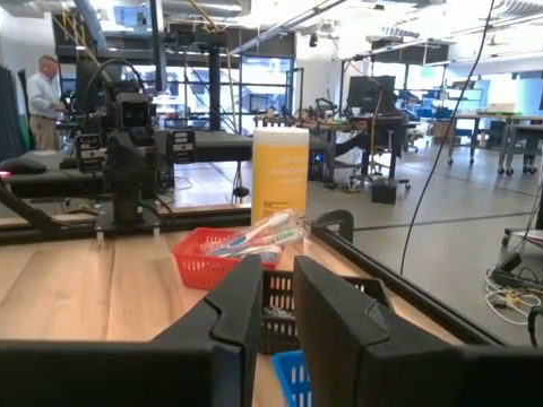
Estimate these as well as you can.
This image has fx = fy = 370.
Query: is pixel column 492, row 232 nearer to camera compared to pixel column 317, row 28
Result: Yes
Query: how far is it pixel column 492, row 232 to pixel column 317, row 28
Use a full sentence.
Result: The distance from pixel column 492, row 232 to pixel column 317, row 28 is 3.35 m.
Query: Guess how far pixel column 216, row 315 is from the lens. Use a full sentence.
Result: Looking through the camera, pixel column 216, row 315 is about 0.07 m away.
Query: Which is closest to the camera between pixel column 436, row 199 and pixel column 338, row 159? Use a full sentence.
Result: Between pixel column 338, row 159 and pixel column 436, row 199, the nearer to the camera turns out to be pixel column 436, row 199.
